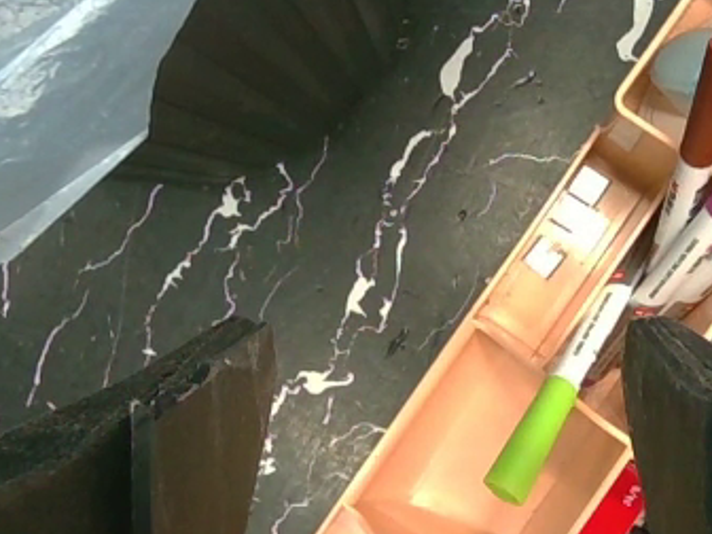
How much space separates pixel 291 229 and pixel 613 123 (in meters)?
0.145

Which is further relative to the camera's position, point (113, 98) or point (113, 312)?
point (113, 312)

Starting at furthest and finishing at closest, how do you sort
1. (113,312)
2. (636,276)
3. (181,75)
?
(113,312)
(636,276)
(181,75)

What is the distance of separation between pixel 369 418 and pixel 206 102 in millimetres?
169

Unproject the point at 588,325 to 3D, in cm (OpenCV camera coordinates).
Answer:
(7.5, 1.9, 26.3)

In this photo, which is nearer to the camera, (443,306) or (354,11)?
(354,11)

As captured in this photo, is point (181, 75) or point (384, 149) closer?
point (181, 75)

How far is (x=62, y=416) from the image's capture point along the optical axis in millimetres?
98

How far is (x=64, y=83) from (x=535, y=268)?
10.01 inches

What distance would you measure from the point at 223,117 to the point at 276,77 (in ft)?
0.061

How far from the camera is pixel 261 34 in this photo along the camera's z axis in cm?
20.3

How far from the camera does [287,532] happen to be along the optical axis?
1.146 feet

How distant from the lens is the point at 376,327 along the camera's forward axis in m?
0.343

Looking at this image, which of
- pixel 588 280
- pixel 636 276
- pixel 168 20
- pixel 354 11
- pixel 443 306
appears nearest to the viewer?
pixel 168 20

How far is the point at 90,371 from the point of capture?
1.201 ft

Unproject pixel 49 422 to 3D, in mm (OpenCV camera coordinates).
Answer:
(-33, 17, 97)

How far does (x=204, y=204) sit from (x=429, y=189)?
0.094 metres

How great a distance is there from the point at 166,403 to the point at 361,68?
8.97 inches

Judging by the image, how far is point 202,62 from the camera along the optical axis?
0.191m

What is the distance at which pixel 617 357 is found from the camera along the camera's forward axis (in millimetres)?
292

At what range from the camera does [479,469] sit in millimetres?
309

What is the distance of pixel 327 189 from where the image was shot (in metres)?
0.348

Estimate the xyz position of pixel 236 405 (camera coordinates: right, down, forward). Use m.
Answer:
(-0.017, 0.020, 0.125)
